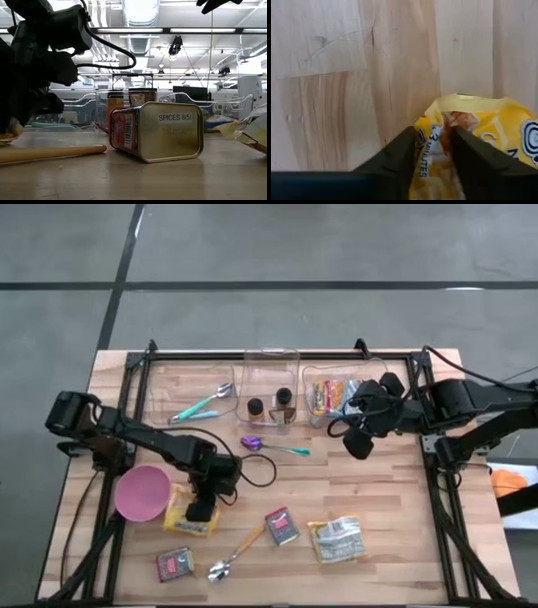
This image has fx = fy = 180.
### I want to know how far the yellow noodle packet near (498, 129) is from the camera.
about 9.7 cm

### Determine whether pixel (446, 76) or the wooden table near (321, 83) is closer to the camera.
the wooden table near (321, 83)

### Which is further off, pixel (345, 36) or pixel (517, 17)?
pixel (517, 17)

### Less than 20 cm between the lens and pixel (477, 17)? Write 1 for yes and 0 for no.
1

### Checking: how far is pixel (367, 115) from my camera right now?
about 10.3 cm

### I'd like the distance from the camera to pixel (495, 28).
about 11.8 cm

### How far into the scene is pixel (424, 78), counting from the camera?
about 10.9 cm

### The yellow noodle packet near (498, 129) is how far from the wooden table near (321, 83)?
about 9.7 cm

